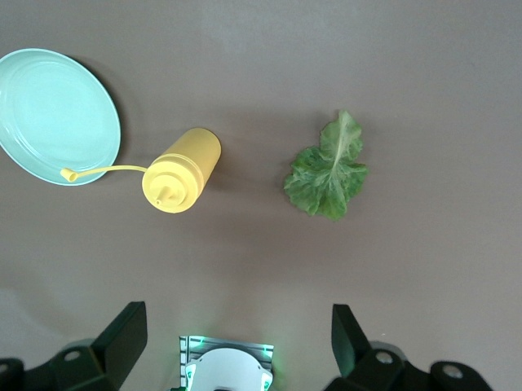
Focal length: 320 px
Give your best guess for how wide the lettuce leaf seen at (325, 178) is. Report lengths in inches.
~4.1 inches

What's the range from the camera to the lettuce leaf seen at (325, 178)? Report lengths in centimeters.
~48.2 centimeters

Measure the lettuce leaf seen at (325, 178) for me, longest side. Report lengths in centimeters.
~15.4 centimeters

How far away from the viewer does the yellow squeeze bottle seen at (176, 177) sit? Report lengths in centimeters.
~32.8 centimeters

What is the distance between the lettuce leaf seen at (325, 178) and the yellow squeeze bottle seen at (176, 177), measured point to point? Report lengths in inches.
~9.5 inches

